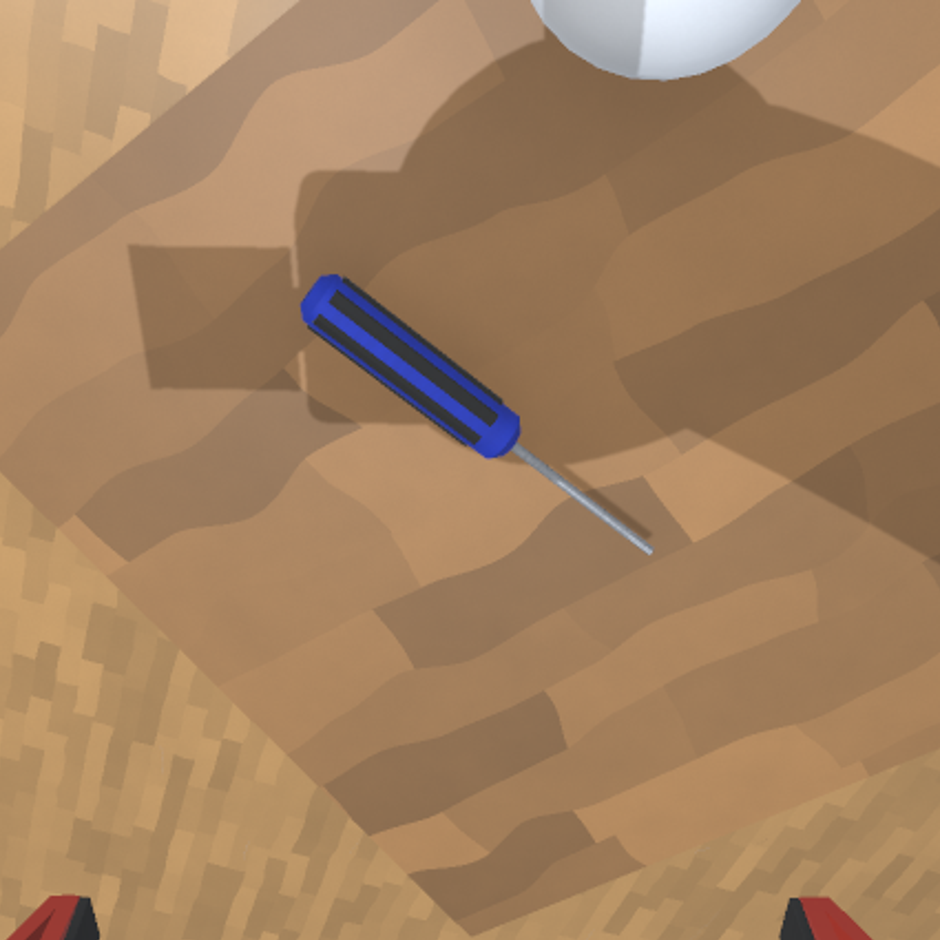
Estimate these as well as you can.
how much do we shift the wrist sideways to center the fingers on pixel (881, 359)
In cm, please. My estimate is 12.7 cm to the right.
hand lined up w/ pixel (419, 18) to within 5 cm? No
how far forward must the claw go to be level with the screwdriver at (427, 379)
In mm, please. The screwdriver at (427, 379) is 169 mm ahead.
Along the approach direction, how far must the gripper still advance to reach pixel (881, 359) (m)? 0.180 m from the fingertips.
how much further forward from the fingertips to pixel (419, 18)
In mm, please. 185 mm forward.
